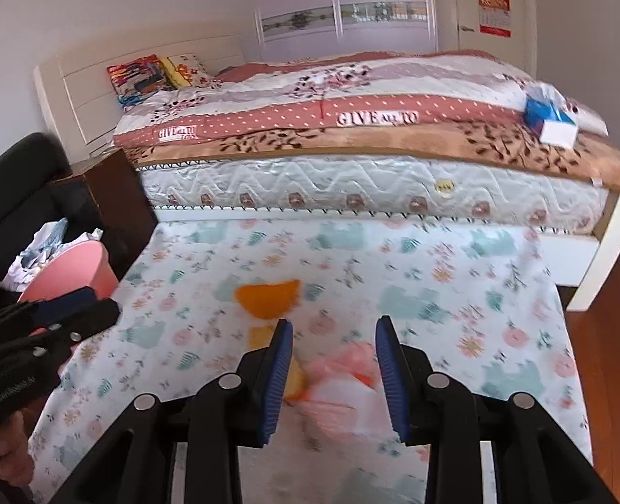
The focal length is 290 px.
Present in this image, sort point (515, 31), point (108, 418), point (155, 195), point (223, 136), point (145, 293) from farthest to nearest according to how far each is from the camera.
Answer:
point (515, 31), point (155, 195), point (223, 136), point (145, 293), point (108, 418)

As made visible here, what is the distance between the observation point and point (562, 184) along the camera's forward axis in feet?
1.54

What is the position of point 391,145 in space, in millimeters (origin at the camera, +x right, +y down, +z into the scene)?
(172, -229, 581)

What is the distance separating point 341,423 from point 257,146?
66.8cm

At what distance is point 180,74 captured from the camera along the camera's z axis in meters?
1.41

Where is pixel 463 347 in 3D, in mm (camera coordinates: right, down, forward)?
(123, 78, 206)

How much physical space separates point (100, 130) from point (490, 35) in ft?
11.70

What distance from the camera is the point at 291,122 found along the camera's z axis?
0.67 metres

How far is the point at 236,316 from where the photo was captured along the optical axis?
0.906 ft

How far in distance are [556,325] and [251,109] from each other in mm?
798

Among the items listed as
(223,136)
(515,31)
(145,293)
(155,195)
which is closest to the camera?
(145,293)

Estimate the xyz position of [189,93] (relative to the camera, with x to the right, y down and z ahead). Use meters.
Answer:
(-0.559, -0.710, 1.107)

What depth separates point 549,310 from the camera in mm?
199

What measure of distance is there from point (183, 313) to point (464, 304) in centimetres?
28.0

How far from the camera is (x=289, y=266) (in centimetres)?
31.8

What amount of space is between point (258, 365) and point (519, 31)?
12.310 ft

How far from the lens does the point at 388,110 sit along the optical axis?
0.58 meters

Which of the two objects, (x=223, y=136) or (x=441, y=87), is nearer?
(x=441, y=87)

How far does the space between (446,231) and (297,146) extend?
0.45m

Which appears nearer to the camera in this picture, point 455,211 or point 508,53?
point 455,211

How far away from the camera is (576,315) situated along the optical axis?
0.64 m

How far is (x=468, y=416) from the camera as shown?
58 mm
